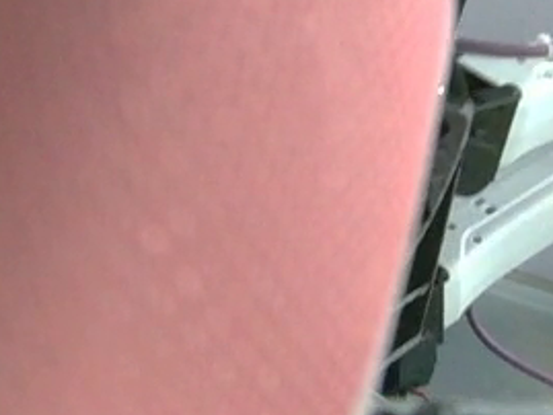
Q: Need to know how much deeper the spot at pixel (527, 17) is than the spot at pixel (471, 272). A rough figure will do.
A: Approximately 18 cm.
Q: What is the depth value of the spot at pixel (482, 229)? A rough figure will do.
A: The camera is 59 cm from the spot at pixel (482, 229).
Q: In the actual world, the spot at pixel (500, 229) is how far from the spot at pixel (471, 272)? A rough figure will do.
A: Around 4 cm.
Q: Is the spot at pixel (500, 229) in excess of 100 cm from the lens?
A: No.
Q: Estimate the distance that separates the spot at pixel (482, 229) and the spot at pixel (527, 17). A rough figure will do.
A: Just about 26 cm.
